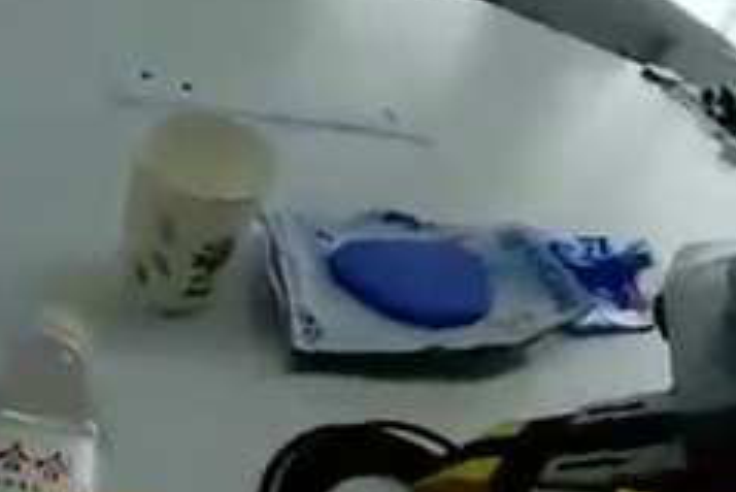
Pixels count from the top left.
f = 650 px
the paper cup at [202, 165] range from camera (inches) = 11.6
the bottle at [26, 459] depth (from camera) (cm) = 16.0
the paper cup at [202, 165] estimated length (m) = 0.094
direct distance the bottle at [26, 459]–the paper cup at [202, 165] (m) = 0.167
